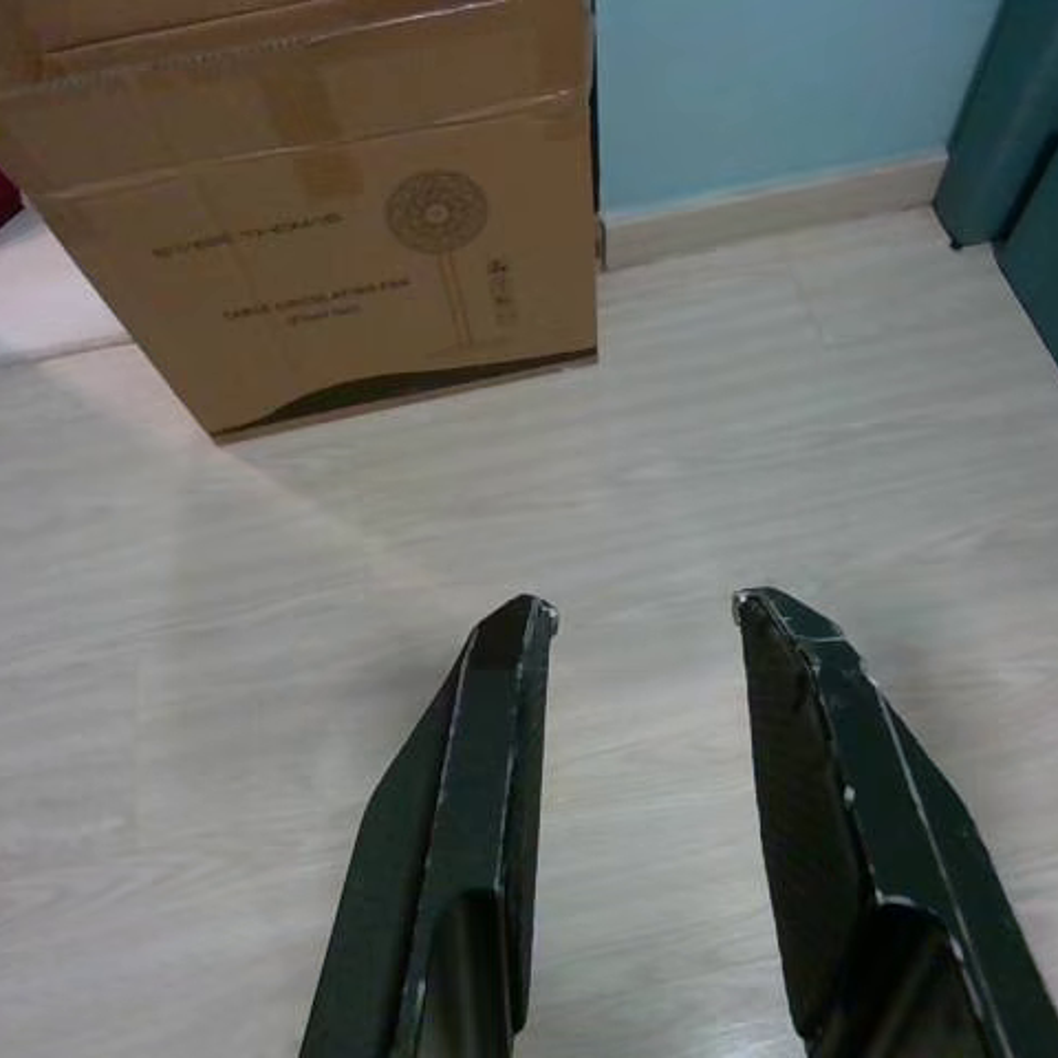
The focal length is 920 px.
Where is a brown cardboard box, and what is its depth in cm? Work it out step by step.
Pixel: (322, 199)
Edges: (45, 218), (591, 218)
Apparent size = 591 - 45 = 546 px
True size: about 42.1 cm
Depth = focal length * true size / apparent size = 920 * 42.1 / 546 = 70.9 cm
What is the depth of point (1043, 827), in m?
0.77
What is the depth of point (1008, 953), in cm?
6.4
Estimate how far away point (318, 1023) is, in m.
0.06
